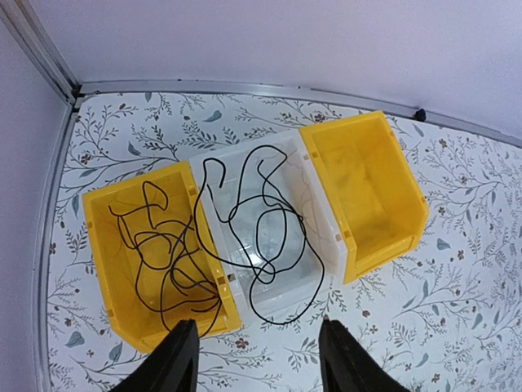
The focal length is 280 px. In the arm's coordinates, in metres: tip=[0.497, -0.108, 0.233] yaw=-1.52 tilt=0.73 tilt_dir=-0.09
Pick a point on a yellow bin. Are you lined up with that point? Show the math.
Yellow bin: at (378, 202)
Spot straight below the gripper: (238, 295)
Gap right in the picture ≈ 0.194 m
Gap up in the picture ≈ 0.110 m
Picture right, in the arm's axes = (cos(yaw), sin(yaw)) = (cos(-1.52), sin(-1.52)) = (0.051, -0.999)
Picture up, in the arm's axes = (-sin(yaw), cos(yaw)) = (0.999, 0.051)
Move = gap right · picture right + gap up · picture up = 0.194 · (0.051, -0.999) + 0.110 · (0.999, 0.051) = (0.120, -0.188) m
Target = tip + move = (0.497, -0.108) + (0.120, -0.188) = (0.617, -0.296) m
Distance to move = √(0.120² + (-0.188)²) = 0.223 m
Lined up (within 0.02 m)? 0.223 ≥ 0.02, so no
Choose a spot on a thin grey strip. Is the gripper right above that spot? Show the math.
Thin grey strip: at (133, 86)
Spot straight below the gripper: (238, 295)
Gap right in the picture ≈ -0.171 m
Gap up in the picture ≈ 0.296 m
Picture right, in the arm's axes = (cos(yaw), sin(yaw)) = (cos(-1.52), sin(-1.52)) = (0.051, -0.999)
Picture up, in the arm's axes = (-sin(yaw), cos(yaw)) = (0.999, 0.051)
Move = gap right · picture right + gap up · picture up = -0.171 · (0.051, -0.999) + 0.296 · (0.999, 0.051) = (0.287, 0.186) m
Target = tip + move = (0.497, -0.108) + (0.287, 0.186) = (0.784, 0.078) m
Distance to move = √(0.287² + 0.186²) = 0.342 m
Lined up (within 0.02 m)? 0.342 ≥ 0.02, so no
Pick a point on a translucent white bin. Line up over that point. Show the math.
Translucent white bin: at (290, 291)
Spot straight below the gripper: (238, 295)
Gap right in the picture ≈ 0.056 m
Gap up in the picture ≈ 0.000 m
Picture right, in the arm's axes = (cos(yaw), sin(yaw)) = (cos(-1.52), sin(-1.52)) = (0.051, -0.999)
Picture up, in the arm's axes = (-sin(yaw), cos(yaw)) = (0.999, 0.051)
Move = gap right · picture right + gap up · picture up = 0.056 · (0.051, -0.999) + 0.000 · (0.999, 0.051) = (0.003, -0.056) m
Target = tip + move = (0.497, -0.108) + (0.003, -0.056) = (0.500, -0.164) m
Distance to move = √(0.003² + (-0.056)²) = 0.056 m
Lined up already (within 0.02 m)? 0.056 ≥ 0.02, so no
